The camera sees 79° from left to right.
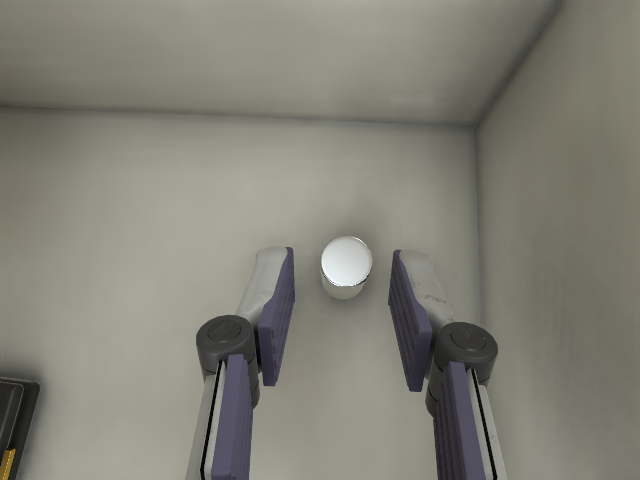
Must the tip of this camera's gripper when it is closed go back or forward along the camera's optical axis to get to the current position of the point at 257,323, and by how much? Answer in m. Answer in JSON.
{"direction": "back", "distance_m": 0.023}

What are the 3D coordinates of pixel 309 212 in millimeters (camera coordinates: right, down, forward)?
(-5, -14, 200)

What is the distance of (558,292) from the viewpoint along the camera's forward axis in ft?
0.401

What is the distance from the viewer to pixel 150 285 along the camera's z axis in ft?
0.634

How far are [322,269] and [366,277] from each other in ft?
0.055

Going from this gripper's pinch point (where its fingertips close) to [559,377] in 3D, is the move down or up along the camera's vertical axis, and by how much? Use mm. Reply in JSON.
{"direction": "down", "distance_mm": 22}

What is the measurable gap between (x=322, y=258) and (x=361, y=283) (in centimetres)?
1.8

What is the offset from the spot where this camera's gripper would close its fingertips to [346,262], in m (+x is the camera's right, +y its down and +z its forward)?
(0.002, -0.012, 0.013)

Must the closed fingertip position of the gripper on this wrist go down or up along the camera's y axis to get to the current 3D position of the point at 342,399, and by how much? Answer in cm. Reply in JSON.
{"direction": "down", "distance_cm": 5.3}

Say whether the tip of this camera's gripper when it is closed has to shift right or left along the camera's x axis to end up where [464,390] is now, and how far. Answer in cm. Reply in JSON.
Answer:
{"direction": "right", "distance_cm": 2.4}

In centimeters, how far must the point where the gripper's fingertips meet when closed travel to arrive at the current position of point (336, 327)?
5.5

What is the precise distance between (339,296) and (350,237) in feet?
0.126

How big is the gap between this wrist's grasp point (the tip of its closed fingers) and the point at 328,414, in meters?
0.073

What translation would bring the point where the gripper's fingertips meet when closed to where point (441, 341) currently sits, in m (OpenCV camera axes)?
(0.023, 0.005, -0.037)

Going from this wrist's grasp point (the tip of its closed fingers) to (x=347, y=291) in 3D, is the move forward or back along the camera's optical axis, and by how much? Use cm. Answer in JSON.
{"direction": "forward", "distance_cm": 2.1}

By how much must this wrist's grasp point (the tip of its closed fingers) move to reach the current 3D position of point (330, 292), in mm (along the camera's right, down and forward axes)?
(-3, 4, 43)

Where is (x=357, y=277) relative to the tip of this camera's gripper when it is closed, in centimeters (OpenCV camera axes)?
(0.6, -0.6, 1.1)

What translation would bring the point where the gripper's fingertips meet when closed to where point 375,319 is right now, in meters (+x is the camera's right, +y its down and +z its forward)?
(0.019, 0.018, 0.051)

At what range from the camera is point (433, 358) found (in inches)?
4.07

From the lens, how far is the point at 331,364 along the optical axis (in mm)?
181
